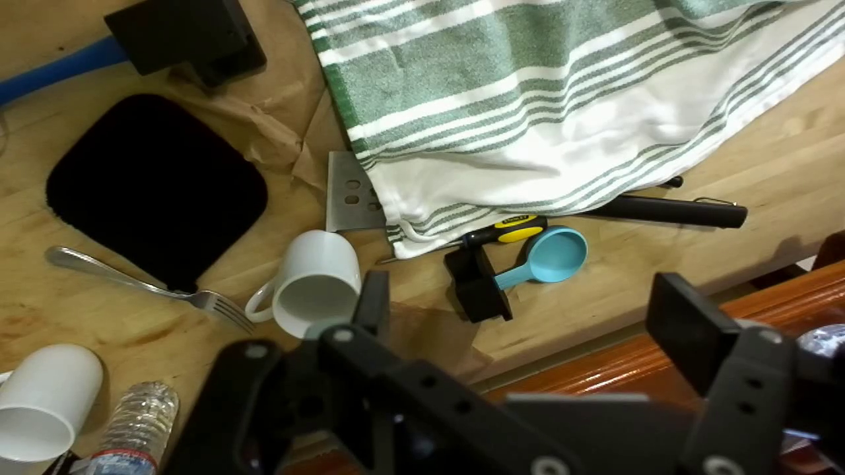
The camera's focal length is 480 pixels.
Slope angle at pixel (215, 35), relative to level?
3 deg
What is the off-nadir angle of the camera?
33 deg
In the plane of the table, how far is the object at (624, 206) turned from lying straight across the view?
6 deg
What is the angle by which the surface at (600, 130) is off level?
3 deg
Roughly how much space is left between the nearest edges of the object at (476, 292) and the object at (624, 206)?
12.3 centimeters
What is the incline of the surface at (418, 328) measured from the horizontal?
2 deg
